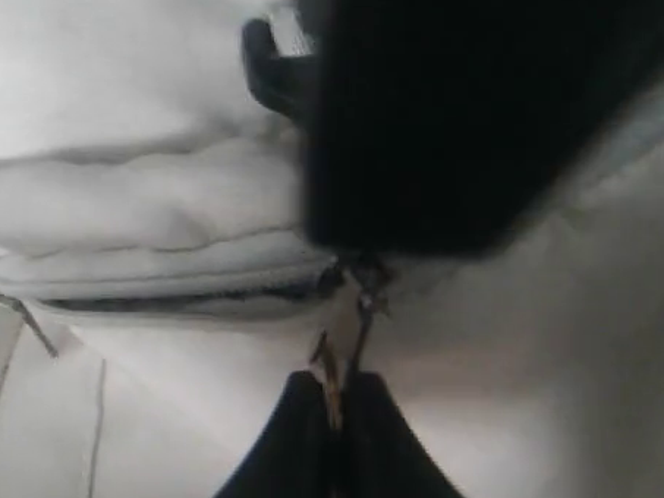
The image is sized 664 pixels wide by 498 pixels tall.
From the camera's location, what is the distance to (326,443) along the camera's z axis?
99mm

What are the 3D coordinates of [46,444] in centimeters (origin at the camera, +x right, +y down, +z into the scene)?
(-9.2, 6.3, 23.4)

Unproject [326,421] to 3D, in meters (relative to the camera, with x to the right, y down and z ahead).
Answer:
(-0.001, 0.024, 0.101)

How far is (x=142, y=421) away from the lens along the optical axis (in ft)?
0.770

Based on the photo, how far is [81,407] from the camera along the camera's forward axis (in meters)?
0.237

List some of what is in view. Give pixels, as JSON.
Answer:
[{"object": "narrow dark slit", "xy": [172, 303]}]

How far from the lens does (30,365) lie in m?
0.240

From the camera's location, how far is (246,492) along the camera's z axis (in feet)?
0.269

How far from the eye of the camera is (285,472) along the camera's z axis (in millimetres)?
86

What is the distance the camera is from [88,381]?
239 millimetres

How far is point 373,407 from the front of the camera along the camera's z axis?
0.103 m
